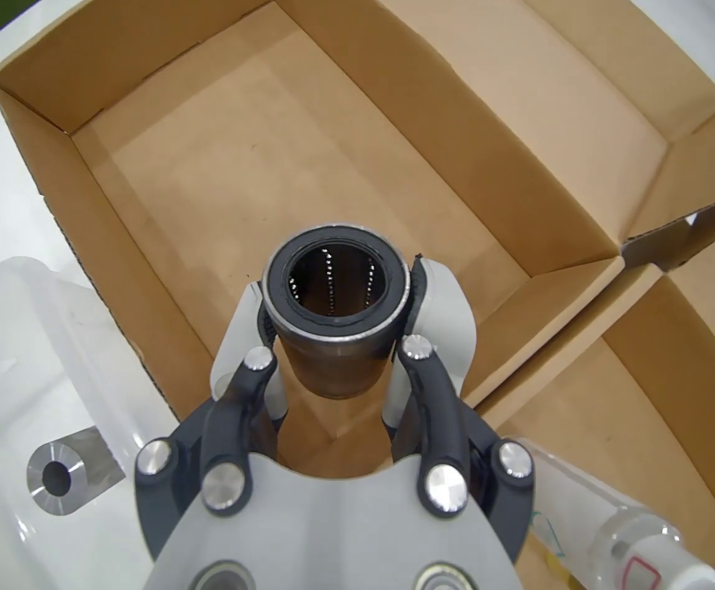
So which is further, the black linear bearing at column 332, row 346 or pixel column 95, row 122?
a) pixel column 95, row 122 b) the black linear bearing at column 332, row 346
=> a
which one is more distant the white fitting at column 619, row 544 or pixel column 605, row 347
a) the white fitting at column 619, row 544 b) pixel column 605, row 347
=> b
I want to know how far pixel column 102, row 52 is from the camera.
a) 34.5 centimeters b) 9.1 centimeters c) 17.8 centimeters
=> c
Distance from the black linear bearing at column 332, row 346 to the white fitting at column 619, row 544?
a) 12.1 centimeters b) 6.2 centimeters
=> a
Which one's nearer, pixel column 411, row 258 or pixel column 522, row 119?
a) pixel column 411, row 258 b) pixel column 522, row 119
=> b
Along the viewing direction, how far away is pixel column 284, row 196?
a) 3.4 centimeters b) 6.2 centimeters c) 11.2 centimeters d) 20.4 centimeters
=> d
Depth estimate for pixel column 518, row 73, please.
a) 1.8 centimeters b) 8.0 centimeters c) 3.8 centimeters d) 16.6 centimeters
=> d
